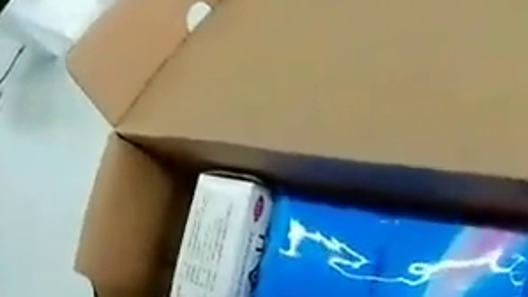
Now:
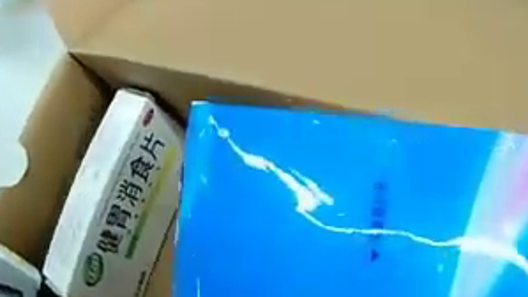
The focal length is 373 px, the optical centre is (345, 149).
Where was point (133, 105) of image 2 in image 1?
[233, 195]
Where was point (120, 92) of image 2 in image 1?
[206, 177]
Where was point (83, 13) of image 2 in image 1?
[123, 75]
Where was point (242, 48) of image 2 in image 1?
[415, 97]
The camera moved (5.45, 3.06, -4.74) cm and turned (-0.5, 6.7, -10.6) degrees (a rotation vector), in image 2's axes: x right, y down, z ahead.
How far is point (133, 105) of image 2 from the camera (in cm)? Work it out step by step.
Match in image 1: (233, 195)
Lens distortion: too large to triangulate
Depth by eye ≈ 17.4 cm
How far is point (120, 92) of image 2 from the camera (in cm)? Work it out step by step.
Match in image 1: (206, 177)
Lens distortion: too large to triangulate
Depth by eye ≈ 17.8 cm
